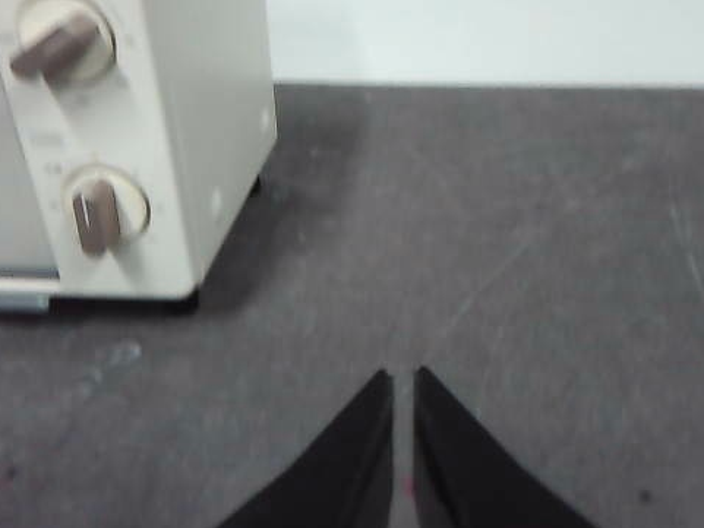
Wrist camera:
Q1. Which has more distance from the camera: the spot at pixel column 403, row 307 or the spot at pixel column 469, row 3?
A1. The spot at pixel column 469, row 3

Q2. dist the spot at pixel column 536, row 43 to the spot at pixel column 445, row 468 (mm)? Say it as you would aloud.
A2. Six hundred fifty-four millimetres

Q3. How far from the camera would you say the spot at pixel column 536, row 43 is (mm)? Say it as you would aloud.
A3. Six hundred sixty-one millimetres

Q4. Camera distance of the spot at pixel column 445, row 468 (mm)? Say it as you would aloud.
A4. Eighty-five millimetres

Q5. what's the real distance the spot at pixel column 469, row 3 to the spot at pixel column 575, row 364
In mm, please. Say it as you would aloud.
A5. Four hundred fifty millimetres

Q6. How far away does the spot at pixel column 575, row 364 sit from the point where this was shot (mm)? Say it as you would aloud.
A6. Three hundred eighteen millimetres

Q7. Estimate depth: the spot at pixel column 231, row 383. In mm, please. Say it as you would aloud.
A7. Three hundred twelve millimetres

